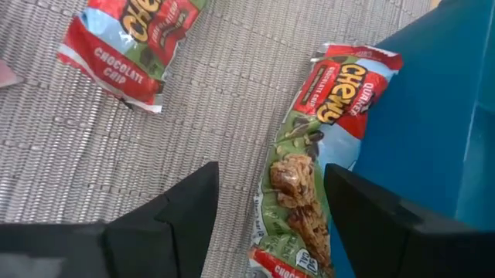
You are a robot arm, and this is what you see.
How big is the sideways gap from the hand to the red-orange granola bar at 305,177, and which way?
right 1.6 cm
